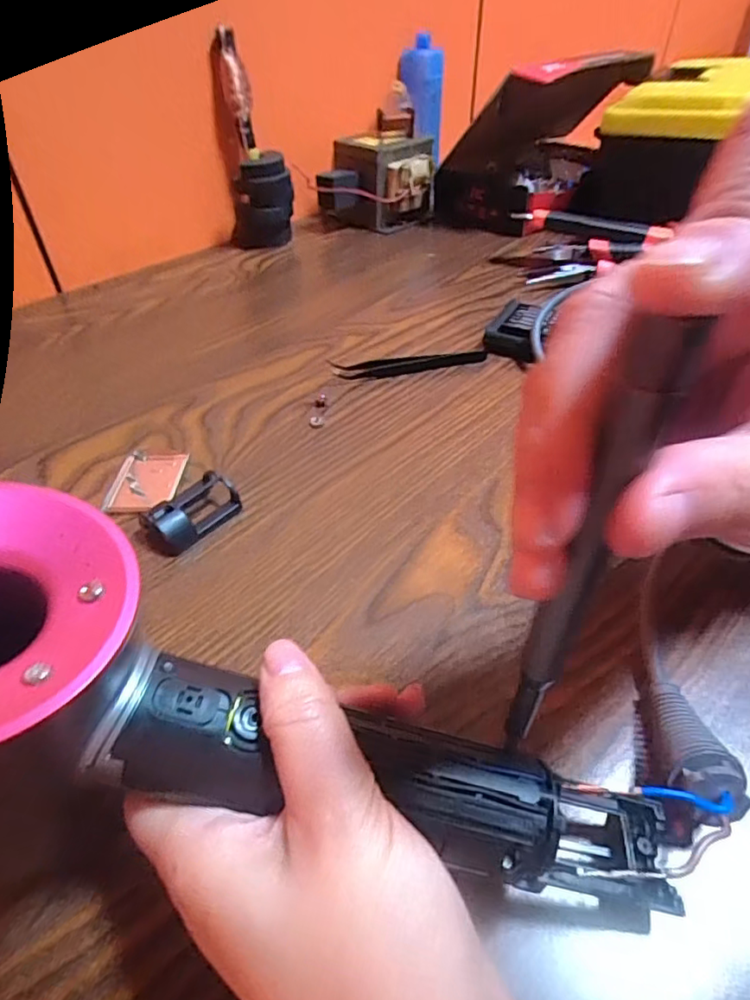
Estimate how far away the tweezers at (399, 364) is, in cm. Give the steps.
Edge pixels: (334, 374), (487, 356)
Real span parallel to the image plane ≈ 11.1 cm
Span in the image = √((487 − 334)² + (374 − 356)²) = 154 px
Focal length ≈ 560 px
Depth = focal length × real span ÷ span in the image = 560 × 11.1 ÷ 154 = 40.4 cm
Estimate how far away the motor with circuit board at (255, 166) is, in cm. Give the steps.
Edge pixels: (230, 27), (258, 250)
Real span parallel to the image plane ≈ 21.8 cm
Span in the image = √((258 − 230)² + (250 − 27)²) = 225 px
Depth = focal length × real span ÷ span in the image = 560 × 21.8 ÷ 225 = 54.3 cm
